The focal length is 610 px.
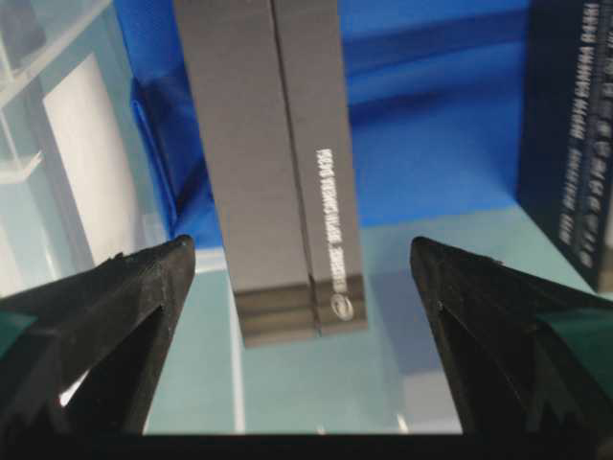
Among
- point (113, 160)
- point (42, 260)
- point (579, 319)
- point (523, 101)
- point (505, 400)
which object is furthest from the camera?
point (523, 101)

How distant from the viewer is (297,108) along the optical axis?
0.686ft

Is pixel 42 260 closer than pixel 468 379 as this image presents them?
No

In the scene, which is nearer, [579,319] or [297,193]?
[579,319]

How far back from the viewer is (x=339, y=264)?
0.787 ft

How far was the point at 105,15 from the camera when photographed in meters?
0.254

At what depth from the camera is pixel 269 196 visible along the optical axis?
223 mm

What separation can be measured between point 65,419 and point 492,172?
0.913 feet

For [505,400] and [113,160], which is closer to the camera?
[505,400]

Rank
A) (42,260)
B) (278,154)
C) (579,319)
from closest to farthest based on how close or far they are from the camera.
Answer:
(579,319) < (42,260) < (278,154)

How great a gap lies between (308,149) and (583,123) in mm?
122

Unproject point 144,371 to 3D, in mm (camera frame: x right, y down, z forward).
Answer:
(-33, 32, 134)

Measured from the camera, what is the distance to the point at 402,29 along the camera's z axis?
29.0 centimetres

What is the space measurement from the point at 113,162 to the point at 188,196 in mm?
78

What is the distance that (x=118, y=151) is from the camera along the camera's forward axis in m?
0.245

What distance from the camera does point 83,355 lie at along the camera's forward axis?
10.3cm

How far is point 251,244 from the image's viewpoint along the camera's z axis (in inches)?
9.12

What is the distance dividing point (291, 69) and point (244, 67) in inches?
0.61

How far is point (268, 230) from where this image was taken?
0.753ft

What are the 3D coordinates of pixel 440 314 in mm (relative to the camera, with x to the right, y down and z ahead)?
(34, 21, 143)

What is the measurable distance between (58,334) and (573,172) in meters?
0.238

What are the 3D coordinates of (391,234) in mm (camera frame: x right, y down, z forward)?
(52, 5, 337)

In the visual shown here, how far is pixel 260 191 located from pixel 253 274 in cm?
3.6
